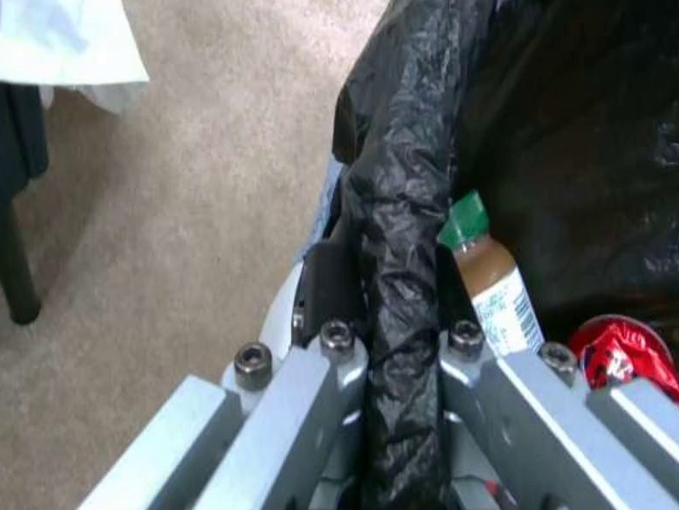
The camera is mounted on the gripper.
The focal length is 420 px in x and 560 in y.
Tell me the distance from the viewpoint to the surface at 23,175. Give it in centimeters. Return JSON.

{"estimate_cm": 29.5}

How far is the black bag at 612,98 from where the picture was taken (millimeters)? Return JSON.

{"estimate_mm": 184}

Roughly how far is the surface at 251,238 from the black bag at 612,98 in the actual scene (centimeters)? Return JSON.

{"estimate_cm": 46.1}

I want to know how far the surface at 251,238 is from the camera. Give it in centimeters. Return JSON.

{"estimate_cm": 57.6}

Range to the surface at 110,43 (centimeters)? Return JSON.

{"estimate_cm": 27.6}

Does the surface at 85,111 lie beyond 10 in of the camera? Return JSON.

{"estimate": true}

